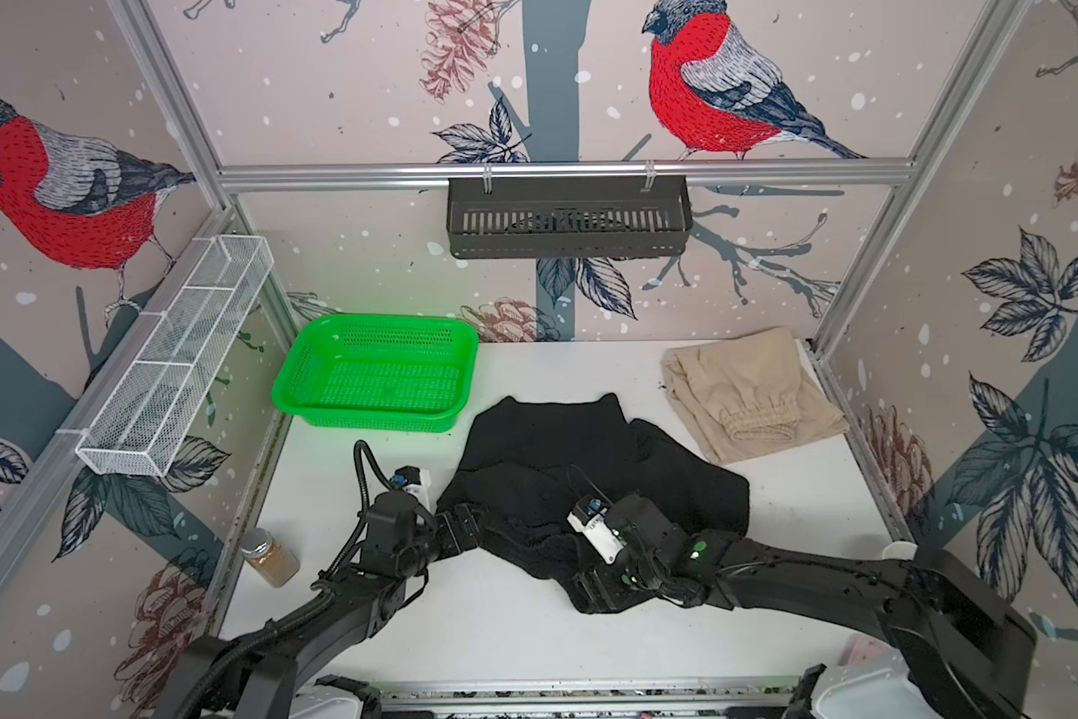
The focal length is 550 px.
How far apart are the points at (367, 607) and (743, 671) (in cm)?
56.5
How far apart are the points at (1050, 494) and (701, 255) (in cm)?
65.5
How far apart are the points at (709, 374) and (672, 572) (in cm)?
59.8
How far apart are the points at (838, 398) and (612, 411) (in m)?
0.521
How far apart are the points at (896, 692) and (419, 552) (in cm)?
55.4
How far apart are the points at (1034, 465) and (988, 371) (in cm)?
16.5
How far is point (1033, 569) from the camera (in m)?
0.734
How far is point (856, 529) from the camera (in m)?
0.947
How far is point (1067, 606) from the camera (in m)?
0.679
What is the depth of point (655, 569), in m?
0.644
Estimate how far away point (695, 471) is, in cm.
99.6
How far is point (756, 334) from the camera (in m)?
1.187
